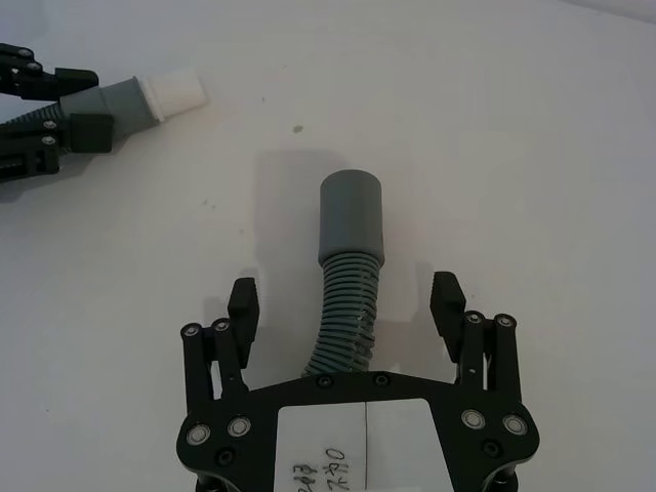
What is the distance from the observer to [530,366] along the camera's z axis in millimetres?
152

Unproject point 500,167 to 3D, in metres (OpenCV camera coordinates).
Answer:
(0.078, -0.036, 0.183)

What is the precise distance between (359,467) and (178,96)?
175mm

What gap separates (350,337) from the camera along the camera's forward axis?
147mm

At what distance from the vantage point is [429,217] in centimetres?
17.4

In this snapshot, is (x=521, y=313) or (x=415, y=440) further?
(x=521, y=313)

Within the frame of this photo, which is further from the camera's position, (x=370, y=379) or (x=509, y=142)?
(x=509, y=142)

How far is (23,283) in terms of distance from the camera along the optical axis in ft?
0.543

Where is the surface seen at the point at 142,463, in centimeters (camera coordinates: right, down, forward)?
(-6.6, 7.8, 14.2)

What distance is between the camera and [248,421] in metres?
0.105

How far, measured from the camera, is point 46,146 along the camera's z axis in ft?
0.519

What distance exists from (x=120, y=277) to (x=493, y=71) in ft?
0.662

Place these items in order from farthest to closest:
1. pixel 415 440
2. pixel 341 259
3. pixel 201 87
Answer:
pixel 201 87 > pixel 341 259 > pixel 415 440

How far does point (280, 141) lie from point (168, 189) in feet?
0.180

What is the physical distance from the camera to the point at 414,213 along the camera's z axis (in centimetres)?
17.5

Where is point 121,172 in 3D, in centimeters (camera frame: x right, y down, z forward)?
(-9.6, -3.4, 18.4)

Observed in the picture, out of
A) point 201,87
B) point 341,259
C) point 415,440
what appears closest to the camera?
point 415,440

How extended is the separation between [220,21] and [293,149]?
0.306ft

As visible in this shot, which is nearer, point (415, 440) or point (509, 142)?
point (415, 440)

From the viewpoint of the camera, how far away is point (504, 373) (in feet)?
0.433

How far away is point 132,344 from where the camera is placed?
0.513 ft

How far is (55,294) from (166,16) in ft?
0.519

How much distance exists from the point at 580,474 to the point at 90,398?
179mm
